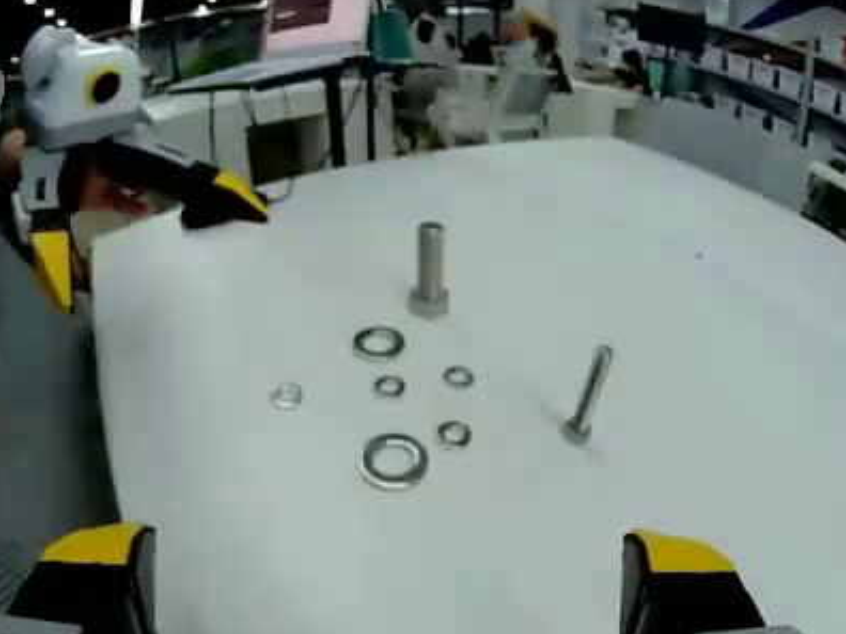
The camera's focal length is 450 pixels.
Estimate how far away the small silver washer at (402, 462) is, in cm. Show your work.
Physical size ≈ 3.4 cm
Edges: (362, 462), (428, 462)
Size in pixels = 428 − 362 = 66 px
Distance = focal length × physical size ÷ size in pixels = 450 × 3.4 ÷ 66 = 23.2 cm
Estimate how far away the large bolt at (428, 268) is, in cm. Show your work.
Physical size ≈ 6.9 cm
Edges: (428, 223), (428, 317)
Size in pixels = 317 − 223 = 94 px
Distance = focal length × physical size ÷ size in pixels = 450 × 6.9 ÷ 94 = 33.0 cm
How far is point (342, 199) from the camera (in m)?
0.55
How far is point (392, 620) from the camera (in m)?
0.16
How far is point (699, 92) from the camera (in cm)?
231.8
